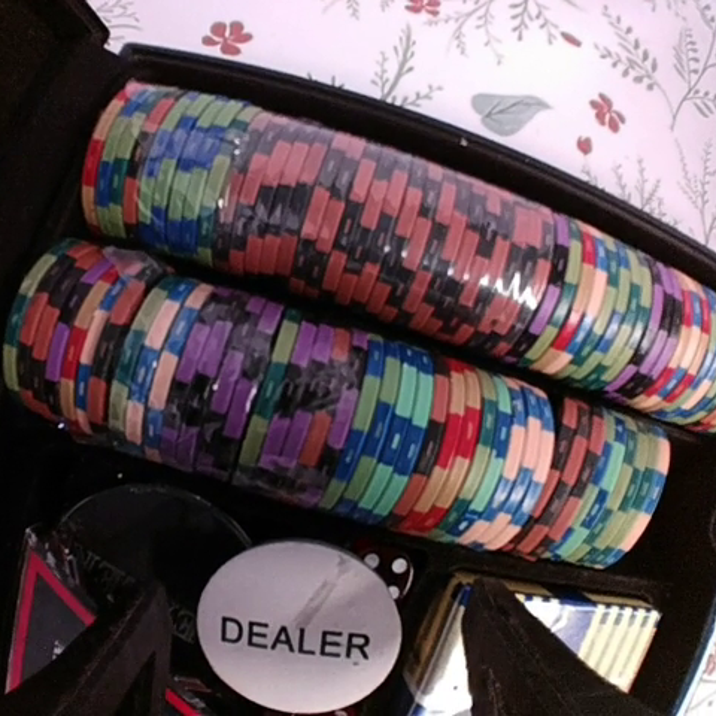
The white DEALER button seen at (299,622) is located 0.4 inches from the end effector's fingertips.
